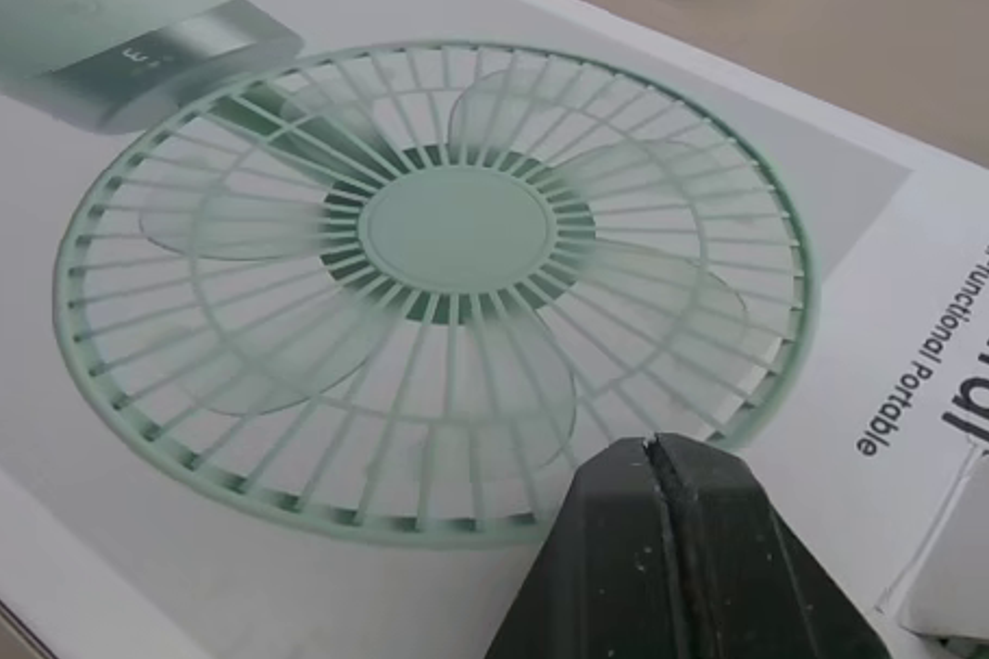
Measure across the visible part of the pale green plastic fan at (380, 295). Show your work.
Actual size ≈ 10.5 cm
Endpoints: (57, 295), (809, 295)
Apparent size = 809 − 57 = 752 px
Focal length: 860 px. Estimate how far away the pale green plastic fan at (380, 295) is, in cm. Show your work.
Distance from the camera = focal length × actual size ÷ apparent size = 860 × 10.5 ÷ 752 = 12.0 cm
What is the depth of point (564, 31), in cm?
16.6
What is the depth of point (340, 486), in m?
0.10
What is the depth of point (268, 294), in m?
0.12
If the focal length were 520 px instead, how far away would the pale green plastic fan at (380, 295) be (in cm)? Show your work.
Distance from the camera = focal length × actual size ÷ apparent size = 520 × 10.5 ÷ 752 = 7.3 cm
